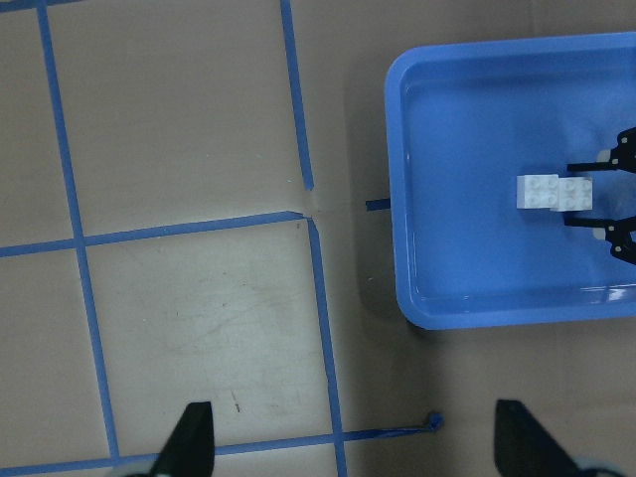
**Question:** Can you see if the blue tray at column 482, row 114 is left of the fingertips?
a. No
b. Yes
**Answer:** a

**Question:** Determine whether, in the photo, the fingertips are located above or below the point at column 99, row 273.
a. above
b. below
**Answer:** b

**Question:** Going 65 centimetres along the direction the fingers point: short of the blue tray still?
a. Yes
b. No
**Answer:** b

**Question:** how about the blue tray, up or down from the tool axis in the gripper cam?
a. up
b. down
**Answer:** a

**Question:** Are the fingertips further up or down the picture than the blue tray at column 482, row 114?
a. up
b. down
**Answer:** b

